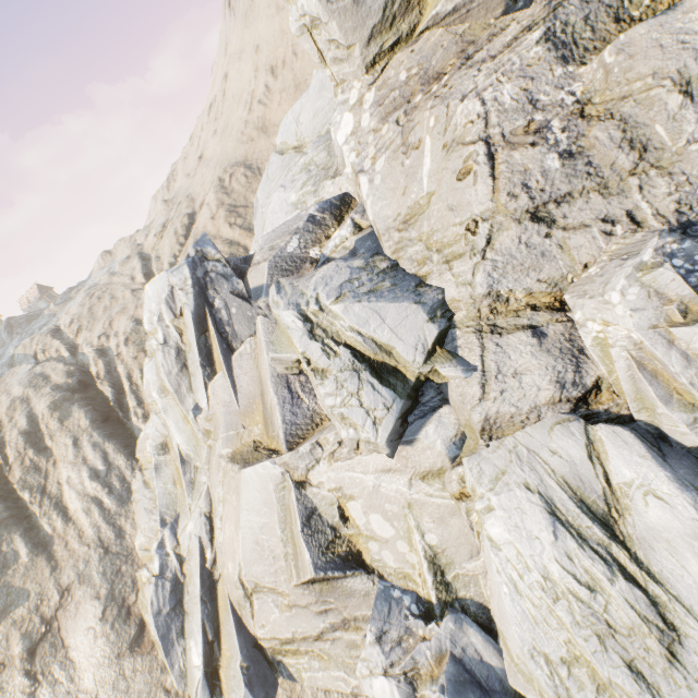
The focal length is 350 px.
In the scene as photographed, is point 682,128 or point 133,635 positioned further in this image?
point 133,635

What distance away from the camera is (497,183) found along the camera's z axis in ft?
28.5

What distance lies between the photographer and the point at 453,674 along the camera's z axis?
8.55 meters

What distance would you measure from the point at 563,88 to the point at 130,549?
945 inches

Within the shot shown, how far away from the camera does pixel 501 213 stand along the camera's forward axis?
8641mm

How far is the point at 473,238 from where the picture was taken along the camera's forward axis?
8.91 metres

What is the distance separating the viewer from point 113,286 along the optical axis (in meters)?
33.2

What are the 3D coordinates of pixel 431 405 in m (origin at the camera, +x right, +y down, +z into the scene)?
(2.32, 1.58, 9.81)

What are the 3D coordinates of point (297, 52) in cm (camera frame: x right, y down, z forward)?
(-477, -2726, 3212)

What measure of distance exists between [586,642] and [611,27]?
13.0 metres

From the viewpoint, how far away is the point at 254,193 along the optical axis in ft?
89.5

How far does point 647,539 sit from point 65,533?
24312 millimetres

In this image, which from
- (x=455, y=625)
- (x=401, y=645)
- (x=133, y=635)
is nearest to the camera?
(x=455, y=625)

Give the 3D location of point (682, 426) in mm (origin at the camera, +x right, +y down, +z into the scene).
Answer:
(6399, 1498, 6703)

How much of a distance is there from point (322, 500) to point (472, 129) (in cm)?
1142

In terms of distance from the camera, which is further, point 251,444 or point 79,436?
point 79,436

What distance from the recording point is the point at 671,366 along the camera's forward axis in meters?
6.41

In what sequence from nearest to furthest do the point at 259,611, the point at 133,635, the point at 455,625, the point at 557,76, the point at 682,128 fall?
the point at 682,128, the point at 557,76, the point at 455,625, the point at 259,611, the point at 133,635

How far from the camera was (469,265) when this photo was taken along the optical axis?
29.5ft

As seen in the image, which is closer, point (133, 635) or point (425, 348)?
point (425, 348)

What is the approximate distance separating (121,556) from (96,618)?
238cm

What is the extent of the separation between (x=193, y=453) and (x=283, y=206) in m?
12.8

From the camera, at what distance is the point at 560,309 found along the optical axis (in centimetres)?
825
